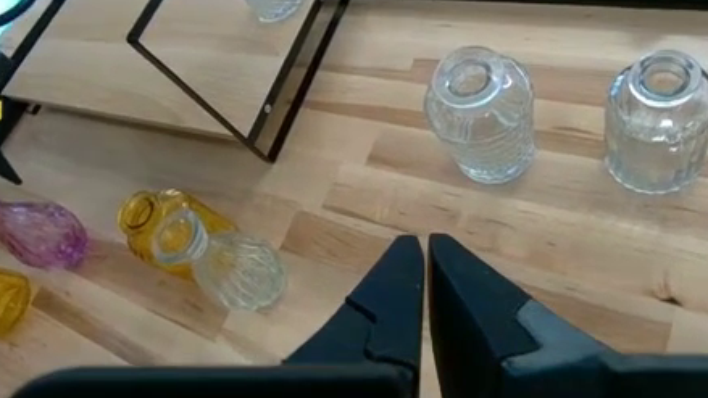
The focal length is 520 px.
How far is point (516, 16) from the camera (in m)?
0.460
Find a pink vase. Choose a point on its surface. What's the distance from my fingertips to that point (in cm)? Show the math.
Where the fingertips would meet: pixel (424, 254), depth ≈ 10.9 cm
Pink vase: pixel (42, 232), depth ≈ 48.2 cm
Forward = object depth - fingertip depth = 48.2 - 10.9 = 37.3 cm
Right of the fingertips ≈ -31.8 cm
Down from the fingertips ≈ 4.4 cm
Total distance = sqrt(forward^2 + right^2 + down^2) = sqrt(37.3^2 + (-31.8)^2 + 4.4^2) = 49.2 cm
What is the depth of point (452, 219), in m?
0.395
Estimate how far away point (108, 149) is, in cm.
58.4
